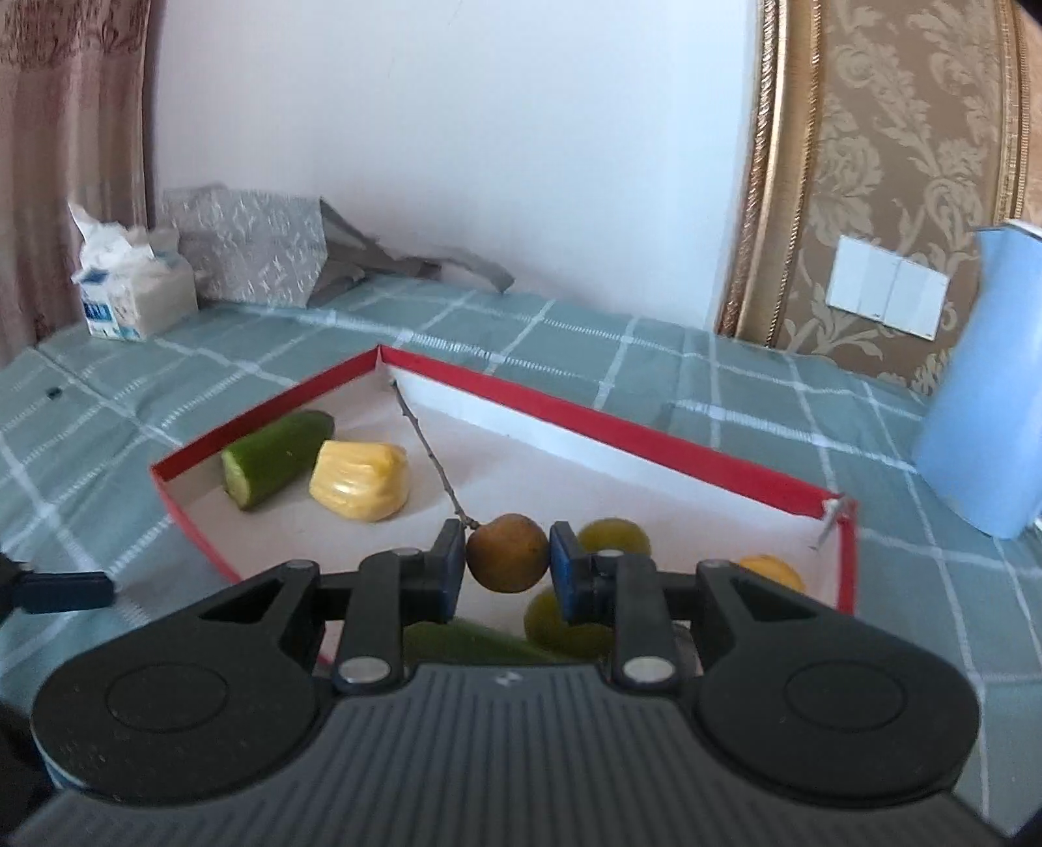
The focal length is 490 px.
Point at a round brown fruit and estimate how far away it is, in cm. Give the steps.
Pixel: (508, 551)
Edge pixels: (492, 521), (526, 590)
Apparent span = √((526 - 492)² + (590 - 521)²) = 77 px
True span ≈ 2.1 cm
Distance from the camera = focal length · true span / apparent span = 490 · 2.1 / 77 = 13.4 cm
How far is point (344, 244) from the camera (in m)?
0.486
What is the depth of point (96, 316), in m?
0.399
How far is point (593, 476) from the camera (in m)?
0.271
